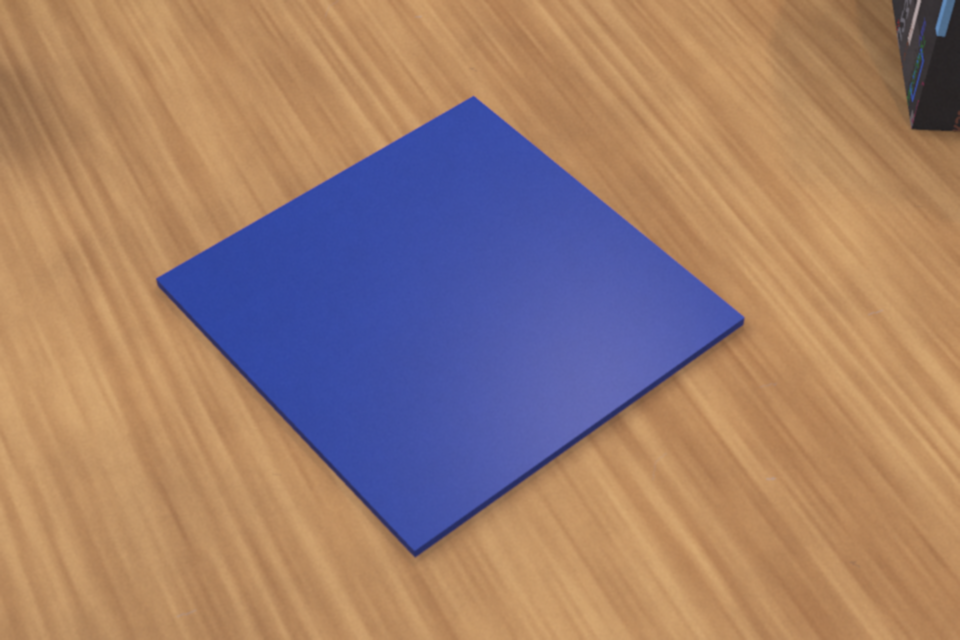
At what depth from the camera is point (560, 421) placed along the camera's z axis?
0.397 meters

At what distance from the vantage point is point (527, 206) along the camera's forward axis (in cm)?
44.2

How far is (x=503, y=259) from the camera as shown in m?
0.430

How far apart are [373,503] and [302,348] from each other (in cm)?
4.9

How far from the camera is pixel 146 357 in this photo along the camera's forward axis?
41.4cm

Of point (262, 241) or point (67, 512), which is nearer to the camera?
point (67, 512)

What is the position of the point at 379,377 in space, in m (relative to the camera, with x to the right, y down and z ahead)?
(-0.024, 0.014, 0.406)

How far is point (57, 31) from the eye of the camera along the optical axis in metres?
0.491

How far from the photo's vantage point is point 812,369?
1.349 ft

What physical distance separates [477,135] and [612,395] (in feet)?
0.312

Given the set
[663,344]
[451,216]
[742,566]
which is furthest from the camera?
[451,216]

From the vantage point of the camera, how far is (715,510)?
38.5cm

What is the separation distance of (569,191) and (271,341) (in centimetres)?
9.1

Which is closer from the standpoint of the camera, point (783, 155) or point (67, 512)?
point (67, 512)

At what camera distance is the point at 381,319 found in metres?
0.418

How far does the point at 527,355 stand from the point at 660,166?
0.256ft

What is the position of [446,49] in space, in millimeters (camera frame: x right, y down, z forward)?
(-10, -79, 486)
